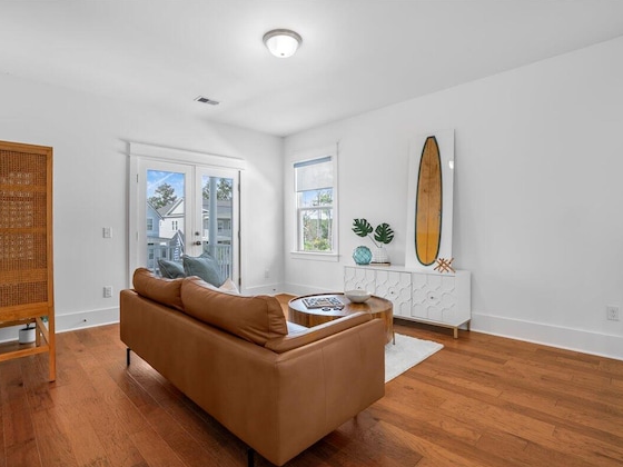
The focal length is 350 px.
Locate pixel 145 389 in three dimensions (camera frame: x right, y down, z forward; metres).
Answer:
(-1.12, 1.05, 2.36)

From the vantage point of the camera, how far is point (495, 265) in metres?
3.58

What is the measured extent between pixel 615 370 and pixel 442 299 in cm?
135

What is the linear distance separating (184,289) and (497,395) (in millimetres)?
2096

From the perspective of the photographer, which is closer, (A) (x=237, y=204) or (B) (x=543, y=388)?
(B) (x=543, y=388)

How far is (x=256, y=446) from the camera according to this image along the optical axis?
1.46 meters

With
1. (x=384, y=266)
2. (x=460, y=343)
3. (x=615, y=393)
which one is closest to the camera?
(x=615, y=393)

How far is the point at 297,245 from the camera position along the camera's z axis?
18.7ft

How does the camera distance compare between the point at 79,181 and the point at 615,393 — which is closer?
the point at 615,393

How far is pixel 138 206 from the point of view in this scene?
4.22 meters

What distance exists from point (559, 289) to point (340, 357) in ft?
8.57

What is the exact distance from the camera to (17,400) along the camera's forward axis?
2.21m

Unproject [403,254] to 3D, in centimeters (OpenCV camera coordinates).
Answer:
(111, 25, 428)

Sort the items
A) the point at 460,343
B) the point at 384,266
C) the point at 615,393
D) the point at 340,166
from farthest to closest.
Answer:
the point at 340,166
the point at 384,266
the point at 460,343
the point at 615,393

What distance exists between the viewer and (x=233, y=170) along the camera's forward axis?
5.16m

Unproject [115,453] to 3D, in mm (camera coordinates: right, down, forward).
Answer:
(-955, 1068, 1705)

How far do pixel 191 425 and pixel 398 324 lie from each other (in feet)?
8.72

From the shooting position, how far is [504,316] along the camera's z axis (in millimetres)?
3526

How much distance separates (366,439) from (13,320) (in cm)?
260

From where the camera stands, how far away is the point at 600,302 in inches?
119

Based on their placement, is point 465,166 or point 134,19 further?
point 465,166

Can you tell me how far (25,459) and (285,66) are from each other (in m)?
3.28

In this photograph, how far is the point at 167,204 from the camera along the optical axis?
4.45m
